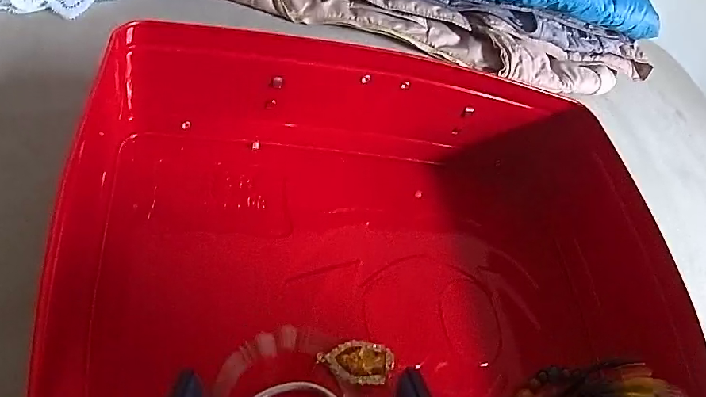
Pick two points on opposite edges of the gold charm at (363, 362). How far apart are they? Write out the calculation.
True size ~ 2.9 cm
Edge pixels: (321, 362), (393, 362)
Apparent size = 393 - 321 = 72 px
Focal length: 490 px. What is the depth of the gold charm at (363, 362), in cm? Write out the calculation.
Depth = focal length * true size / apparent size = 490 * 2.9 / 72 = 19.7 cm
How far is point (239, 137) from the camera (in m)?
0.239
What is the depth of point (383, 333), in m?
0.204
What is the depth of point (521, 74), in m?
0.329
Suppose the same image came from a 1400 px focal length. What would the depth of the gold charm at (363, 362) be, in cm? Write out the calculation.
Depth = focal length * true size / apparent size = 1400 * 2.9 / 72 = 56.4 cm
